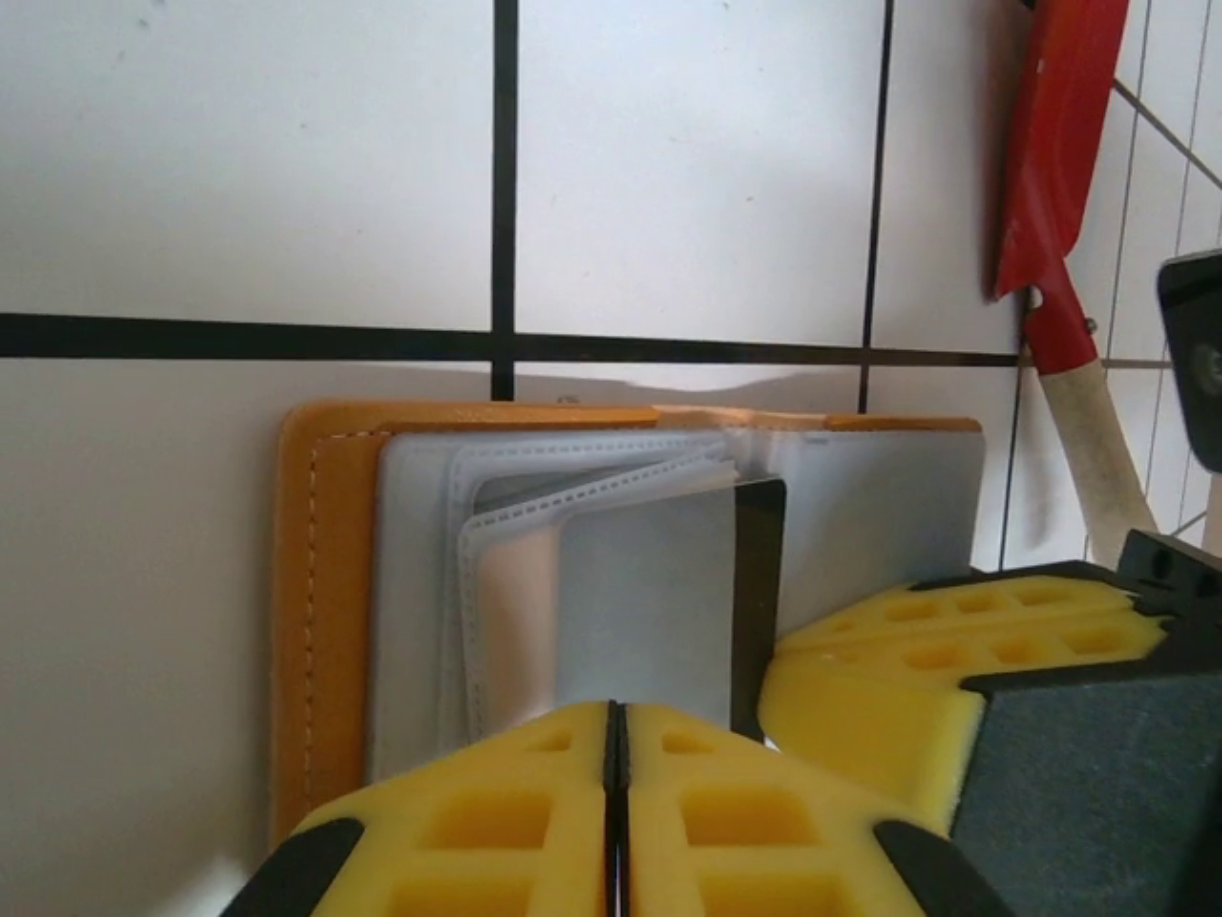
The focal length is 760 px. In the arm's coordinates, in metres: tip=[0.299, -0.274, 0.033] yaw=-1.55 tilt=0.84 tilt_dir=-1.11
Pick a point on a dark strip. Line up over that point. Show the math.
Dark strip: pixel (510, 272)
Where the gripper would land: (554, 706)
Offset right in the picture ≈ 0.001 m
Offset up in the picture ≈ 0.059 m
Picture right, in the arm's axes = (cos(yaw), sin(yaw)) = (cos(-1.55), sin(-1.55)) = (0.021, -1.000)
Picture up, in the arm's axes = (-sin(yaw), cos(yaw)) = (1.000, 0.021)
Move = offset right * picture right + offset up * picture up = 0.001 * (0.021, -1.000) + 0.059 * (1.000, 0.021) = (0.059, 0.000) m
Goal = tip + move = (0.299, -0.274) + (0.059, 0.000) = (0.358, -0.274) m
Distance to move = sqrt(0.059^2 + 0.000^2) = 0.059 m
Lined up to begin with (within 0.02 m)? 0.059 >= 0.02, so no
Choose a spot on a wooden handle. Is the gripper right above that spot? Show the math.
Wooden handle: pixel (1110, 495)
Where the gripper would land: (554, 706)
Offset right in the picture ≈ 0.208 m
Offset up in the picture ≈ 0.005 m
Picture right, in the arm's axes = (cos(yaw), sin(yaw)) = (cos(-1.55), sin(-1.55)) = (0.021, -1.000)
Picture up, in the arm's axes = (-sin(yaw), cos(yaw)) = (1.000, 0.021)
Move = offset right * picture right + offset up * picture up = 0.208 * (0.021, -1.000) + 0.005 * (1.000, 0.021) = (0.009, -0.208) m
Goal = tip + move = (0.299, -0.274) + (0.009, -0.208) = (0.308, -0.482) m
Distance to move = sqrt(0.009^2 + (-0.208)^2) = 0.208 m
Lined up (within 0.02 m)? 0.208 >= 0.02, so no
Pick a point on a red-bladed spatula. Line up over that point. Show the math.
Red-bladed spatula: pixel (1075, 33)
Where the gripper would land: (554, 706)
Offset right in the picture ≈ 0.173 m
Offset up in the picture ≈ 0.131 m
Picture right, in the arm's axes = (cos(yaw), sin(yaw)) = (cos(-1.55), sin(-1.55)) = (0.021, -1.000)
Picture up, in the arm's axes = (-sin(yaw), cos(yaw)) = (1.000, 0.021)
Move = offset right * picture right + offset up * picture up = 0.173 * (0.021, -1.000) + 0.131 * (1.000, 0.021) = (0.135, -0.170) m
Goal = tip + move = (0.299, -0.274) + (0.135, -0.170) = (0.434, -0.444) m
Distance to move = sqrt(0.135^2 + (-0.170)^2) = 0.217 m
Lined up to begin with (within 0.02 m)? 0.217 >= 0.02, so no
